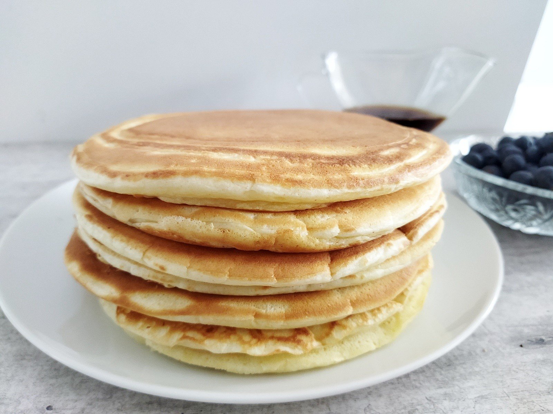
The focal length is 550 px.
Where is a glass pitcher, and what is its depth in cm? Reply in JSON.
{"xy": [397, 83], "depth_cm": 44.4}
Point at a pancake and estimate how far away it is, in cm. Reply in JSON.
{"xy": [259, 157], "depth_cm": 22.3}
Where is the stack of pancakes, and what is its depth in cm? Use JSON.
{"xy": [259, 234], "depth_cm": 21.0}
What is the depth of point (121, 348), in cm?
22.2
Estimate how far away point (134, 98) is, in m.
0.456
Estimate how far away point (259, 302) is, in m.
0.217
